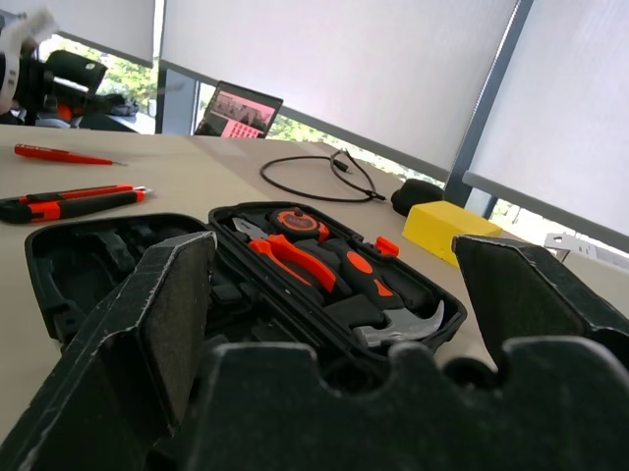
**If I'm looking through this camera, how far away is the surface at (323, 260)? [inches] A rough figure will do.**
14 inches

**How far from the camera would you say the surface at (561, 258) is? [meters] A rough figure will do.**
0.47 meters

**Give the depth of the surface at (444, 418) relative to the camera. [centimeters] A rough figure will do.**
4 centimeters

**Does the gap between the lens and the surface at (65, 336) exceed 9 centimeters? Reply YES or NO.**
YES

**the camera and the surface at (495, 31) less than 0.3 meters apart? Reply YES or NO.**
NO

